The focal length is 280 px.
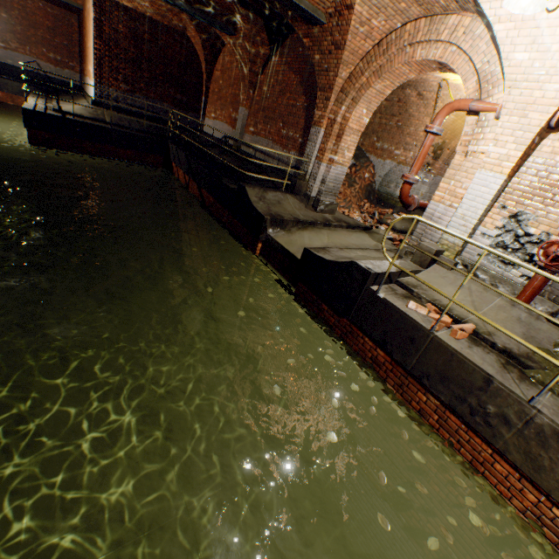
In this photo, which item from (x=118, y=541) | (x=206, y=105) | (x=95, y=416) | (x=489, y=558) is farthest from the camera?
(x=206, y=105)

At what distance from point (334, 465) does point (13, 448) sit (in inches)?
262

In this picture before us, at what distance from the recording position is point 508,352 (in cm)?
389

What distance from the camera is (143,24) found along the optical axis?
1208 centimetres

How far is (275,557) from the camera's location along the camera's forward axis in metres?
5.16

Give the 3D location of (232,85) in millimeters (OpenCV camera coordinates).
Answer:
(-2096, -8719, 12539)

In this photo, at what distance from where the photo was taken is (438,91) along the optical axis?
9344mm

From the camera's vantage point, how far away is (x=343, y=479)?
5.41 meters

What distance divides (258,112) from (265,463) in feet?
38.5

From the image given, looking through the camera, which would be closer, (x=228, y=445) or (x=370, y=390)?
(x=370, y=390)

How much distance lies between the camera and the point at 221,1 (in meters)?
8.44

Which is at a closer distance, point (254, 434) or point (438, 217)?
point (438, 217)

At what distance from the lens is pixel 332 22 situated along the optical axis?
650cm

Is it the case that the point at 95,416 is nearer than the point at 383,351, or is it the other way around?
the point at 383,351

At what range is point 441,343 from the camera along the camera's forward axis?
3781 mm

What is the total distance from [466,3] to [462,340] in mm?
5901

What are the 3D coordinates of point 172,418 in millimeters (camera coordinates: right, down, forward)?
(-2689, 3501, 7023)

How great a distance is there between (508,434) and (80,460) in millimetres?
7724

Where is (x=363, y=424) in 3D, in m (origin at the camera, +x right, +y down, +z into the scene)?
(1.50, 2.58, 4.96)

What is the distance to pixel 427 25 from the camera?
18.9ft

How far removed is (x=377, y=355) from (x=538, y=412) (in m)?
2.01

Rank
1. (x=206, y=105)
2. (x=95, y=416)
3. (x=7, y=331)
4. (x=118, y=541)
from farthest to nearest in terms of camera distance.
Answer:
(x=206, y=105)
(x=7, y=331)
(x=95, y=416)
(x=118, y=541)

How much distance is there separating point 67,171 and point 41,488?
1128 cm
